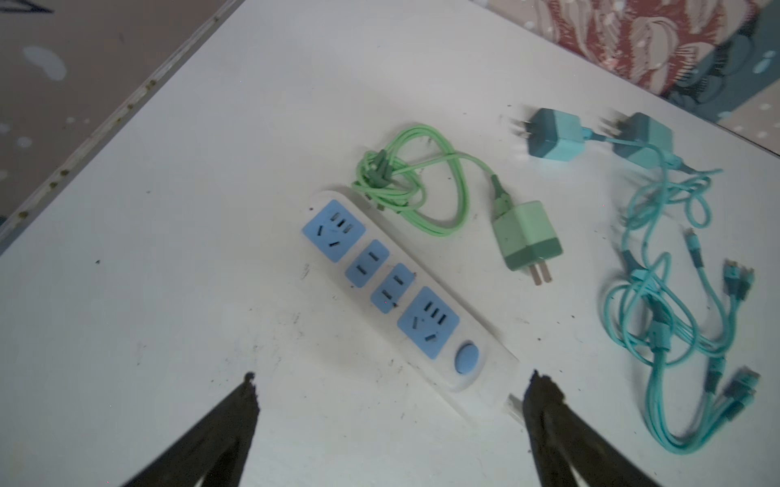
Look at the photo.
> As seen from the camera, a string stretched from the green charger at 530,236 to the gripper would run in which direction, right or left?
Left.
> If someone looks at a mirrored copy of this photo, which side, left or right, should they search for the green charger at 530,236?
Left.
